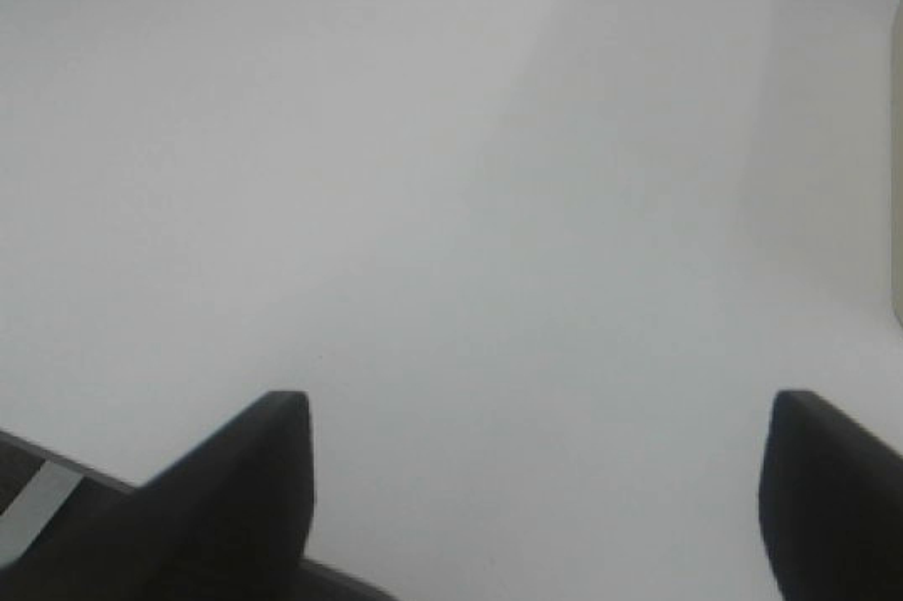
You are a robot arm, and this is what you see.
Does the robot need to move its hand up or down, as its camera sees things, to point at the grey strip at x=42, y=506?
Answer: Down
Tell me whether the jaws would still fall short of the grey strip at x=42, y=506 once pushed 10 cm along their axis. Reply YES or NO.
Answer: YES
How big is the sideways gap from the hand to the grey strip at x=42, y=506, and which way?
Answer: 20.5 cm to the left
